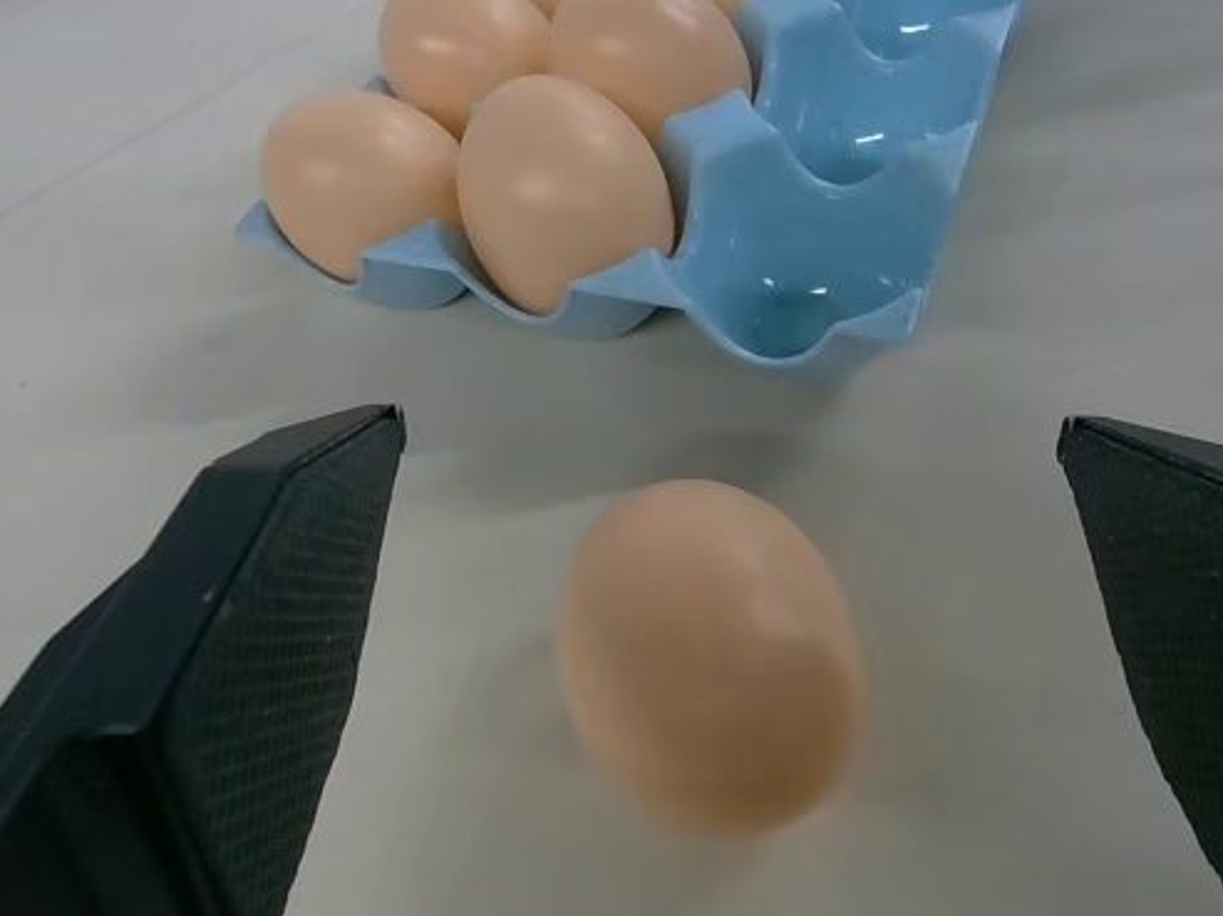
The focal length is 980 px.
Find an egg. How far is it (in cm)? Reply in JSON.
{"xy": [705, 639], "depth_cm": 11.6}
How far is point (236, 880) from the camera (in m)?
0.07
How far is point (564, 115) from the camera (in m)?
0.18
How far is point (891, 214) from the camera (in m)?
0.18
